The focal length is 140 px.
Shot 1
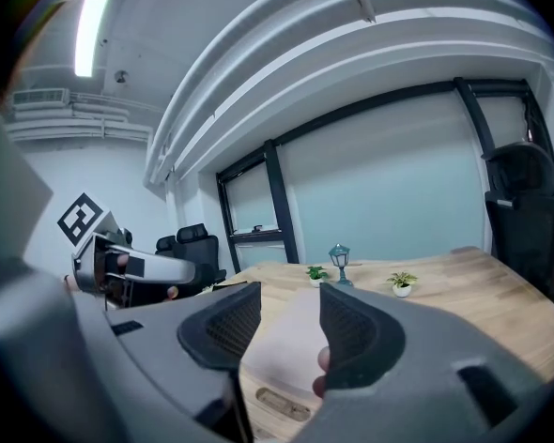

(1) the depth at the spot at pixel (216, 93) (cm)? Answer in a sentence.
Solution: Seen from the camera, the spot at pixel (216, 93) lies at a depth of 71 cm.
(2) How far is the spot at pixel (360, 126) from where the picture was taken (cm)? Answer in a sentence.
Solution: Looking through the camera, the spot at pixel (360, 126) is about 80 cm away.
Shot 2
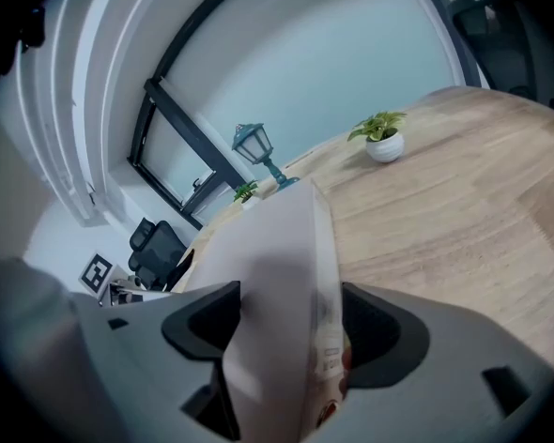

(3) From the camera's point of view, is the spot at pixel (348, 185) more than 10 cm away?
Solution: Yes.
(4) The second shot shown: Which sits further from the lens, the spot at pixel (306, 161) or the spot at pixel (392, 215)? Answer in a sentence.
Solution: Seen from the camera, of the spot at pixel (392, 215) and the spot at pixel (306, 161) the further one is the spot at pixel (306, 161).
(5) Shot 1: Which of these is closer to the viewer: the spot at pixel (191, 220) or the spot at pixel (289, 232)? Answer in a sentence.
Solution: The spot at pixel (191, 220) and the spot at pixel (289, 232) differ in depth, and the closer of them is the spot at pixel (289, 232).
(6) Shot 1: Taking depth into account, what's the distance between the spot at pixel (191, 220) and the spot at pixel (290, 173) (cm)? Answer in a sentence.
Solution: A straight line from the spot at pixel (191, 220) to the spot at pixel (290, 173) would be 153 cm long.
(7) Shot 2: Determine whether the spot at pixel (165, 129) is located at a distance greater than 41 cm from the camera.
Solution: Yes.
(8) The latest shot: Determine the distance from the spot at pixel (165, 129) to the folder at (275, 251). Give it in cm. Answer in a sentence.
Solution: The segment joining the spot at pixel (165, 129) and the folder at (275, 251) has a length of 133 cm.
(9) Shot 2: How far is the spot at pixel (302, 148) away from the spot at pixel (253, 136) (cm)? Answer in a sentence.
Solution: The real-world distance between the spot at pixel (302, 148) and the spot at pixel (253, 136) is approximately 64 cm.
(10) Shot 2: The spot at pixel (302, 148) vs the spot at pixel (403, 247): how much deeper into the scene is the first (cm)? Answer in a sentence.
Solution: The depth gap between the spot at pixel (403, 247) and the farther spot at pixel (302, 148) is 68 cm.
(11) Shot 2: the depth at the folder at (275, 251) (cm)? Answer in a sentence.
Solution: From the lens, the folder at (275, 251) is about 11 cm away.
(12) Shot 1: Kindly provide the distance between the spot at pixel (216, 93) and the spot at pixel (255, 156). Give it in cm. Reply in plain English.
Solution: Straight-line distance, the spot at pixel (216, 93) to the spot at pixel (255, 156): 68 cm.
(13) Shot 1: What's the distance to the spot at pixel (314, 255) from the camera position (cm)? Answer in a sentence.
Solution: Measured from the camera, the spot at pixel (314, 255) is 121 cm away.
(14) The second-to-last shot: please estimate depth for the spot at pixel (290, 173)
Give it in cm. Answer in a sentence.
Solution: The depth at the spot at pixel (290, 173) is 122 cm.
